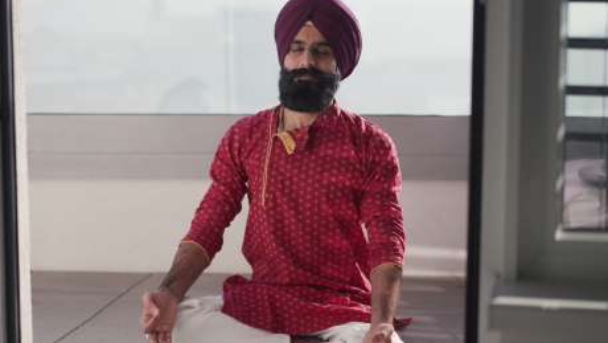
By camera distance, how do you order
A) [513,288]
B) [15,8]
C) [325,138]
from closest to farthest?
[513,288], [15,8], [325,138]

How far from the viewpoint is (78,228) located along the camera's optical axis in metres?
4.46

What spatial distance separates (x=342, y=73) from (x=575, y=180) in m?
1.42

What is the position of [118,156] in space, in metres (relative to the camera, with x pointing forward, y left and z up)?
(4.39, 0.86, 0.07)

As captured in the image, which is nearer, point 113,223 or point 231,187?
point 231,187

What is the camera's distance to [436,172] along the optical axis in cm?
427

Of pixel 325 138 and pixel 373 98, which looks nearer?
pixel 325 138

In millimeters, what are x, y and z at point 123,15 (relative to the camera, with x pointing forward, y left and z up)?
(4478, 847, 733)

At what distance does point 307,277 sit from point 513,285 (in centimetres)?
125

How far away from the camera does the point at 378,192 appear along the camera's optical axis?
2.75m

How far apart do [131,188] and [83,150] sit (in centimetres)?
28

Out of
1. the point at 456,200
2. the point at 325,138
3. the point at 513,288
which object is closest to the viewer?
the point at 513,288

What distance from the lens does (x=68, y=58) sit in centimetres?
454

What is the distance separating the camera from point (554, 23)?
1588 mm

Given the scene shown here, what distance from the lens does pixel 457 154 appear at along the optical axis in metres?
4.25

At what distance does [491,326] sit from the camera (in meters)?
1.54

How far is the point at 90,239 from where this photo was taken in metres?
4.46

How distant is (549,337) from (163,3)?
10.6ft

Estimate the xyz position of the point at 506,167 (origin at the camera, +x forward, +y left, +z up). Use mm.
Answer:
(1607, -340, 7)

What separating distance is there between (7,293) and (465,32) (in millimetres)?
2793

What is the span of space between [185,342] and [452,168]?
6.01ft

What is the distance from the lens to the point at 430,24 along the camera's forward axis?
14.3 feet

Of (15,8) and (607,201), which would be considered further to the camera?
(15,8)
